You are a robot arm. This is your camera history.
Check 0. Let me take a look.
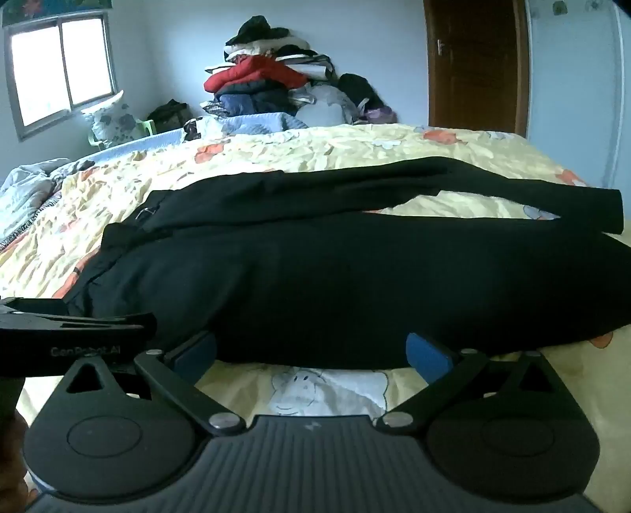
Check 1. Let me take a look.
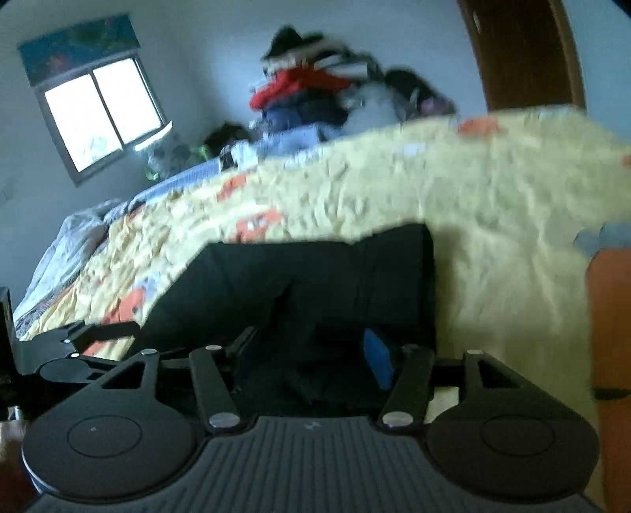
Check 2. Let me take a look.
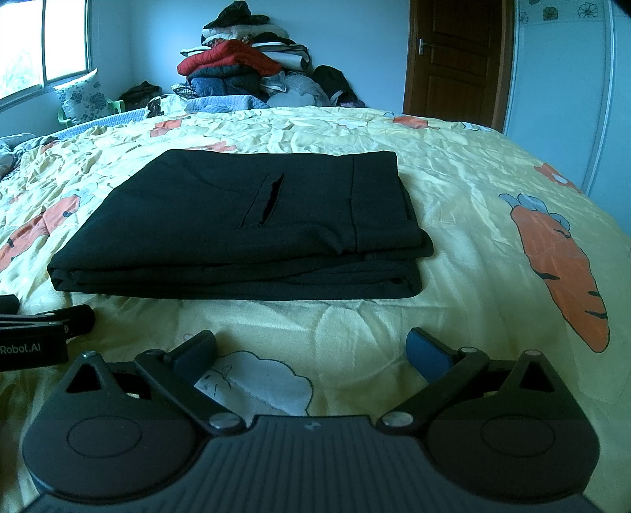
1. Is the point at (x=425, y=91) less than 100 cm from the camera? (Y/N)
N
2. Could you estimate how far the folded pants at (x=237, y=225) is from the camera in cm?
19.7 cm
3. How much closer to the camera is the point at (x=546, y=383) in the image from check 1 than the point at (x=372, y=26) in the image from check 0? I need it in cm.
166.9 cm
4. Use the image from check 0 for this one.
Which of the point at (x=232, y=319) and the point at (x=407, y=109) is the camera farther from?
the point at (x=407, y=109)
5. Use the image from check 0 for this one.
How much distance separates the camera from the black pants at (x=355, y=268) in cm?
23.0 cm
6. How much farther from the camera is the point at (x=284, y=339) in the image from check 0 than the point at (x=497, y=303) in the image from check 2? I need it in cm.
4.1 cm
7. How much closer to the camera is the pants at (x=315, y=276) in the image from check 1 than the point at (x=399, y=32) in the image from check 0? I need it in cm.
153.4 cm
